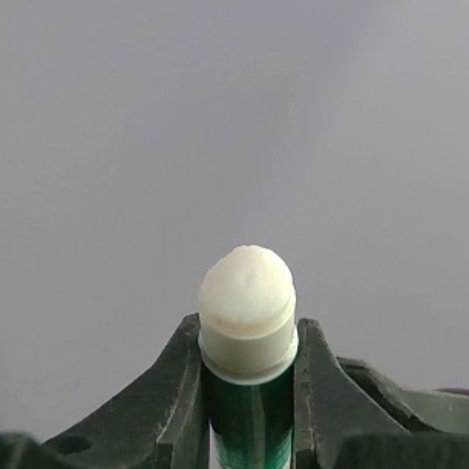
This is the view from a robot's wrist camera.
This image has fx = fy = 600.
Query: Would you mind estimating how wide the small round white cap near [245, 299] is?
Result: 17 millimeters
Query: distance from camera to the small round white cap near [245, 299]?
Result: 107 millimeters
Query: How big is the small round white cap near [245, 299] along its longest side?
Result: 26 millimeters
